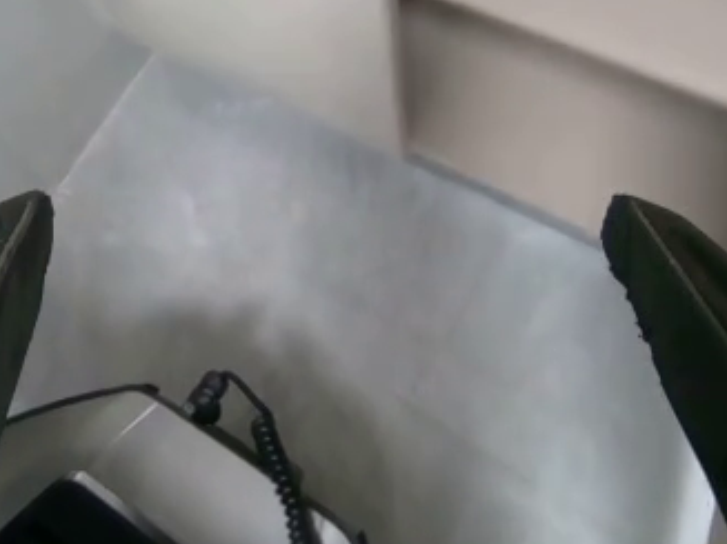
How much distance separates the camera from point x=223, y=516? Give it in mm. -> 648 mm.
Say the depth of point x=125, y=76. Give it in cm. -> 100.3 cm.
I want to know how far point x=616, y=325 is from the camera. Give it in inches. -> 33.9 in.
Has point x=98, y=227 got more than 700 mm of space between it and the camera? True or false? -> True.
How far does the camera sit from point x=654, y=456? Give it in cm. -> 80.6 cm.
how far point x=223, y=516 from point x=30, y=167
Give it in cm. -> 55.0 cm.
